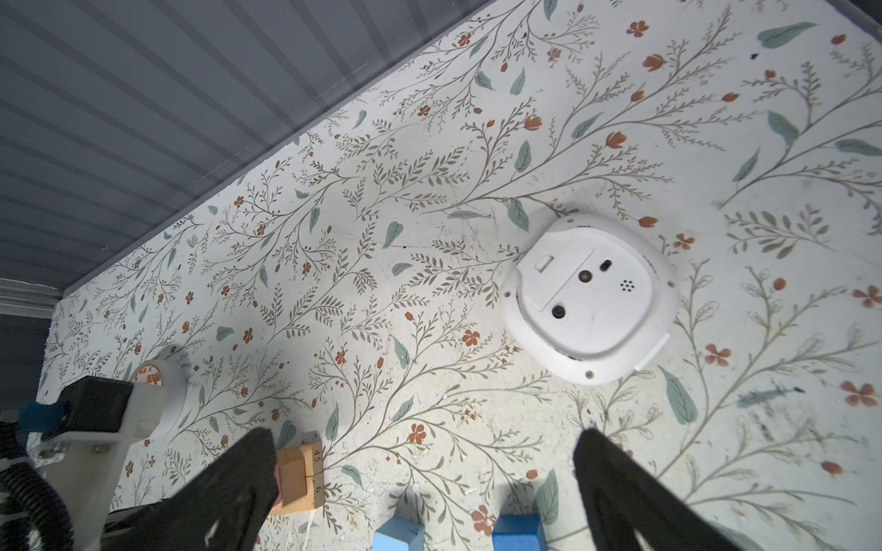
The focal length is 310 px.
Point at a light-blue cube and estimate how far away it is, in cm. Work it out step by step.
Position in the image: (402, 529)
Endpoints: (375, 533), (424, 533)
Size in the image = 424 − 375 = 49 px
Real size ≈ 3.7 cm
Distance from the camera = focal length × real size / size in the image = 310 × 3.7 / 49 = 23.4 cm
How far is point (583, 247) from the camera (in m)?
0.216
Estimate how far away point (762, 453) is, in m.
0.185
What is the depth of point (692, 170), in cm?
23.7
